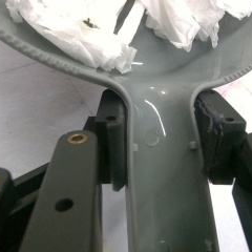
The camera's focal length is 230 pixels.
(1) Of the scraps at (79, 32) and the spot at pixel (67, 87), which one is farther from the camera?
Solution: The spot at pixel (67, 87).
(2) Of the spot at pixel (199, 59) and the spot at pixel (6, 172), which one is farther from the camera?
Solution: The spot at pixel (199, 59).
(3) Of the spot at pixel (35, 86) and the spot at pixel (209, 107), which one is farther from the camera?
Solution: The spot at pixel (35, 86).
(4) Of the spot at pixel (52, 113) and the spot at pixel (186, 195), which one is farther from the camera?
Solution: The spot at pixel (52, 113).
(5) The spot at pixel (35, 86) is how far from the scraps at (79, 32) in meters?
Solution: ~0.077 metres.
(6) Estimate the real-world distance between the spot at pixel (6, 172) and the spot at pixel (199, 59). Report lengths in meters.
Solution: ~0.107 metres.
(7) Please compute the straight-line distance between the spot at pixel (67, 87) and the spot at pixel (52, 113). Report lengths in meters.
Solution: ~0.024 metres.
